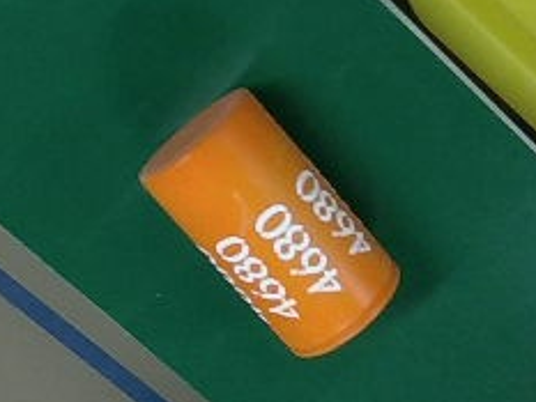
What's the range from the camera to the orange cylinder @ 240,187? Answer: around 33.1 cm
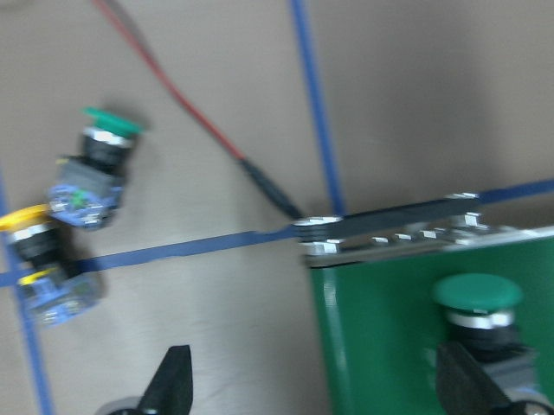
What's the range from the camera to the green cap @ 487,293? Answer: around 22.5 cm
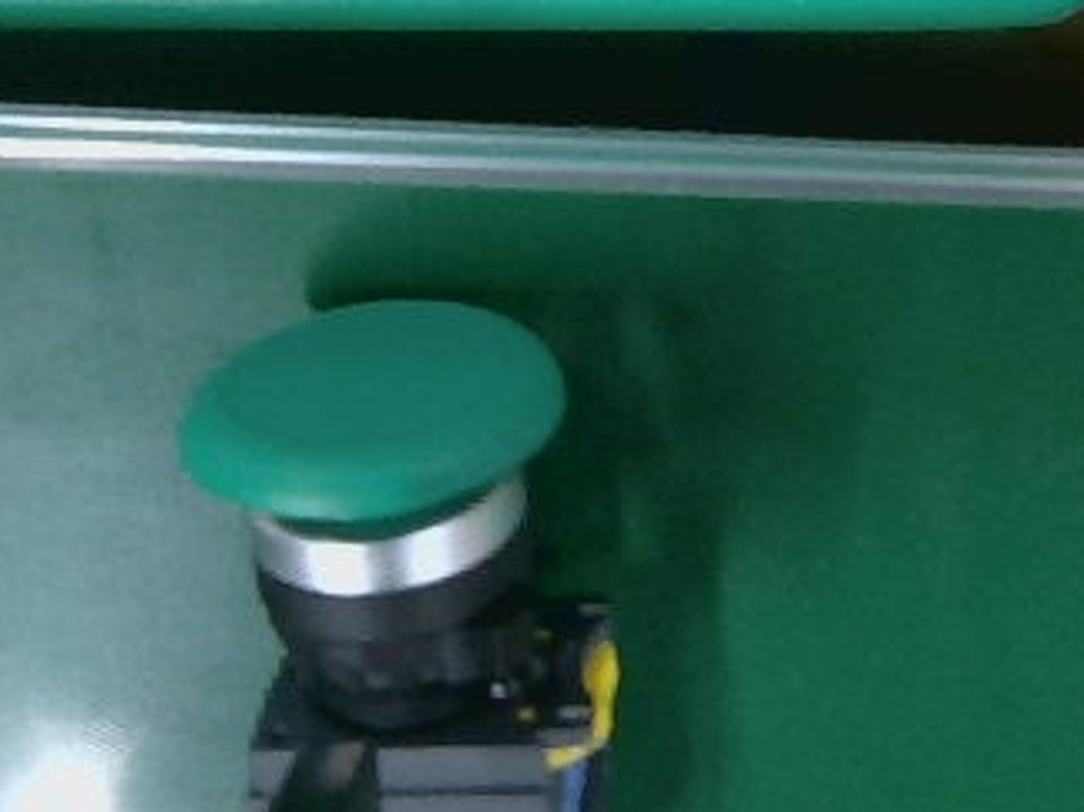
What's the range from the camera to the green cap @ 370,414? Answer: around 16.6 cm
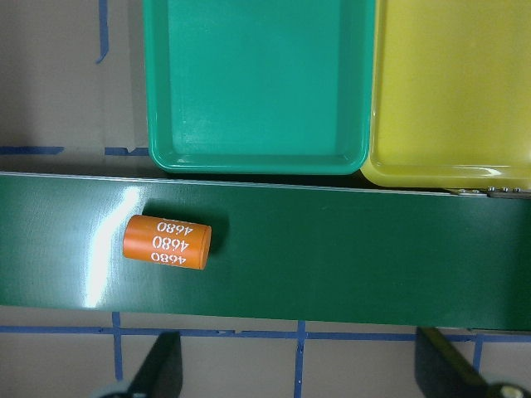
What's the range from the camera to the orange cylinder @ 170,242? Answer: around 39.1 cm
